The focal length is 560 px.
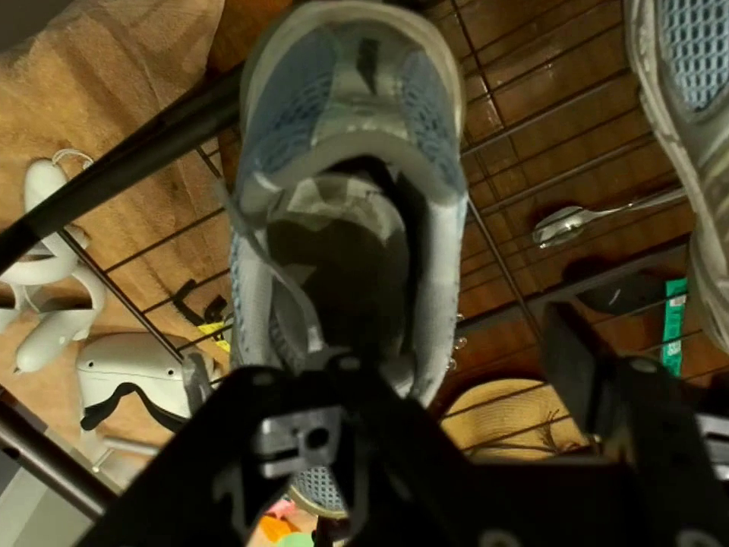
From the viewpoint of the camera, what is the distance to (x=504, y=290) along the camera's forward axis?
0.659 meters

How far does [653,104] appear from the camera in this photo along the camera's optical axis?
0.214 metres

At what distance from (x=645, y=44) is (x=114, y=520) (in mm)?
214

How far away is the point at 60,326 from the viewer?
0.650 metres

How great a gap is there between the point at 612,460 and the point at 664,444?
15 mm

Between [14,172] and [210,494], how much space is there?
2.119ft

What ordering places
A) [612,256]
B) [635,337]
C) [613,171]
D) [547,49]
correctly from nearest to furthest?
1. [547,49]
2. [613,171]
3. [612,256]
4. [635,337]

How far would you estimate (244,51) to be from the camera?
1.749 feet

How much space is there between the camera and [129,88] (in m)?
0.544

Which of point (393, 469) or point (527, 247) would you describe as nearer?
point (393, 469)

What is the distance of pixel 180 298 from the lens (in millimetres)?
675

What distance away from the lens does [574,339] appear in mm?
142

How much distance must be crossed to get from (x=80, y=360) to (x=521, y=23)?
607mm

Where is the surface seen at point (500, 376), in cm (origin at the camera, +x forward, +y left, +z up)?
(71.9, -17.5, -13.3)

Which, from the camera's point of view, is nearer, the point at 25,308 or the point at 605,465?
the point at 605,465

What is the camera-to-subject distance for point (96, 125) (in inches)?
22.29

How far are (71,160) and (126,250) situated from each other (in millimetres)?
114

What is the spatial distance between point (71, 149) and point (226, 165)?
161mm

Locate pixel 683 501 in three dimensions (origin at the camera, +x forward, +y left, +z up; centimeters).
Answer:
(7.6, -4.3, -3.1)

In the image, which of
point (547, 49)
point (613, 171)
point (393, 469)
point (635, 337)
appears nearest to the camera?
point (393, 469)

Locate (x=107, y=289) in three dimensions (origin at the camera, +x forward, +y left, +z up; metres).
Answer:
(0.677, 0.314, -0.019)

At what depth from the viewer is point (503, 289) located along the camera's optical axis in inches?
25.88

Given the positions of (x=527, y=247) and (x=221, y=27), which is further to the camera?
(x=527, y=247)
